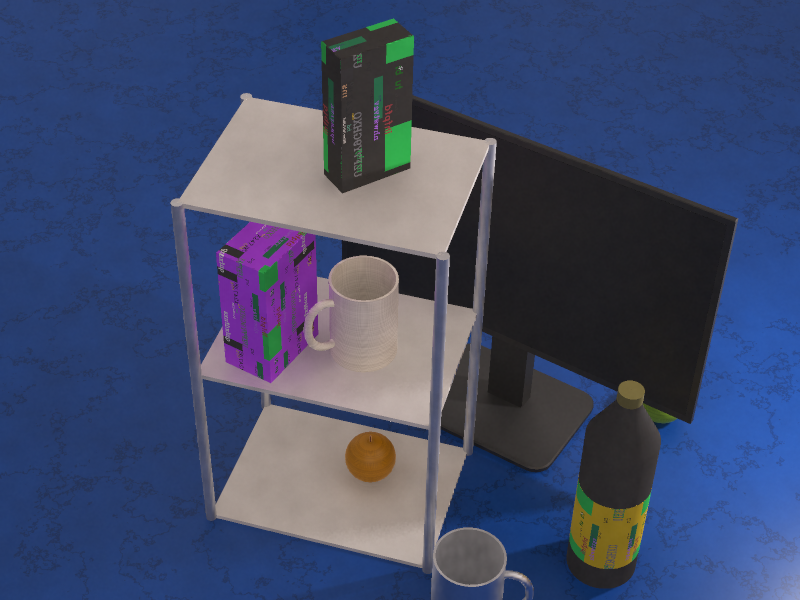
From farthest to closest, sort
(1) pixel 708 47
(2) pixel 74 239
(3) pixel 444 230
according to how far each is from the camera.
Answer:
(1) pixel 708 47
(2) pixel 74 239
(3) pixel 444 230

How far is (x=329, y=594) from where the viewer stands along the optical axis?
179.6cm

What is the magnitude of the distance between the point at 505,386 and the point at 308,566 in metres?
0.39

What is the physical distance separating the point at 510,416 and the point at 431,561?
28.6 centimetres

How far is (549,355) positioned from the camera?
1915 millimetres

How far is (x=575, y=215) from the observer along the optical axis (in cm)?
174.7

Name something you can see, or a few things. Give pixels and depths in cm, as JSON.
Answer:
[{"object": "box", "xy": [266, 297], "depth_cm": 160.6}, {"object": "mug", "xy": [360, 321], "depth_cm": 165.8}]

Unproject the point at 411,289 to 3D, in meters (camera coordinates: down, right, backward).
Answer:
(-0.014, 0.016, -1.993)

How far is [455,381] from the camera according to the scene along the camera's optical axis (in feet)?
6.76

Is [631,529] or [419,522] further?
[419,522]

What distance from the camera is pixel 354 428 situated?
1995 millimetres

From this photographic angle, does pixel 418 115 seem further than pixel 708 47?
No

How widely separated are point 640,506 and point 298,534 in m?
0.44

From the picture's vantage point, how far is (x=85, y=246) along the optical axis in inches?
89.76

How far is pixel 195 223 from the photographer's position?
232.7 centimetres

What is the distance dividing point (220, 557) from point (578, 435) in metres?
0.52

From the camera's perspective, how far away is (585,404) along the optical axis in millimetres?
2031

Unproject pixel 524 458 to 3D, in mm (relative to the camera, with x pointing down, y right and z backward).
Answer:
(214, 168, -1954)
